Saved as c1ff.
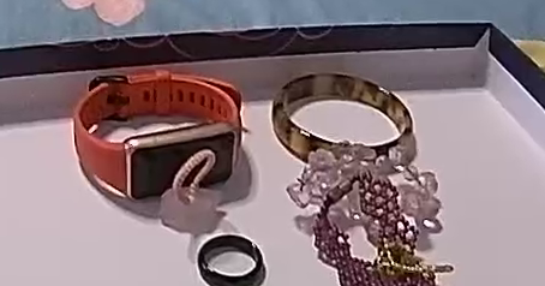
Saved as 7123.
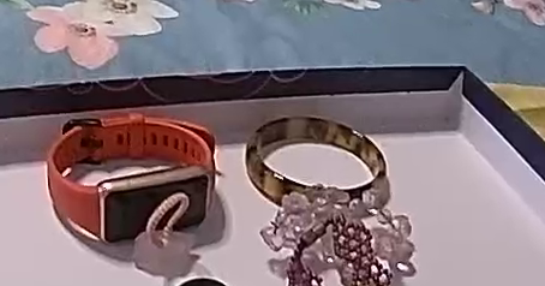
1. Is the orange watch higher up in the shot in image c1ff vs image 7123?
yes
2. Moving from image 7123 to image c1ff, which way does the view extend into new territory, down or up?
down
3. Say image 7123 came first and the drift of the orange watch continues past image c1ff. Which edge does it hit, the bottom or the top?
the top
